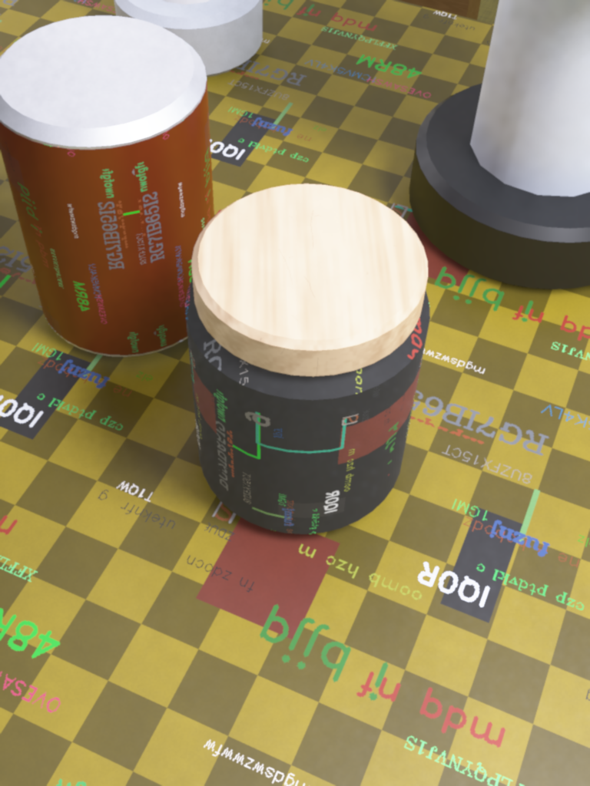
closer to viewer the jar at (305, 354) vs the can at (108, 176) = jar
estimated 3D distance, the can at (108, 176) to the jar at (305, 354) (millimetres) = 101
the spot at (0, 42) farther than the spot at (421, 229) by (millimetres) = 93
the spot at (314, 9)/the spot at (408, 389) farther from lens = spot at (314, 9)
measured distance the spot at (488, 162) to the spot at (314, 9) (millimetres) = 204
